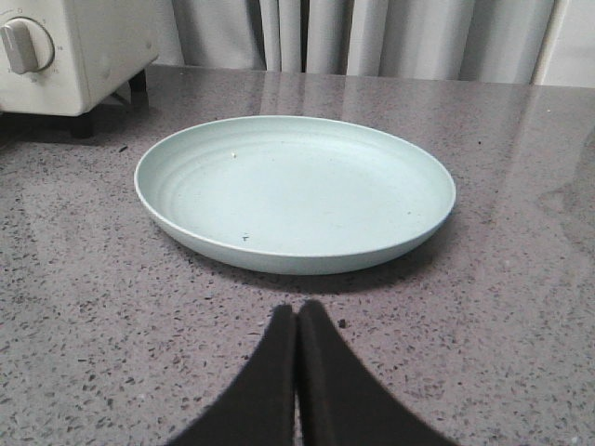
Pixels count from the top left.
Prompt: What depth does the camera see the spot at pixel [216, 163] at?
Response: 34.7 cm

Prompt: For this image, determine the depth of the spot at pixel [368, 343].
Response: 20.5 cm

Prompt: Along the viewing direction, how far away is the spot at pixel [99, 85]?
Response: 37.2 cm

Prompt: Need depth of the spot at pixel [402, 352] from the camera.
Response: 20.1 cm

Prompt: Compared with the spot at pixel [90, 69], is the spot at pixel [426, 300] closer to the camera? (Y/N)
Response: Y

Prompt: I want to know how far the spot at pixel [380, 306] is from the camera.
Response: 22.6 cm

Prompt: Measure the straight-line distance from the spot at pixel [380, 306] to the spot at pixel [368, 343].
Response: 2.6 cm

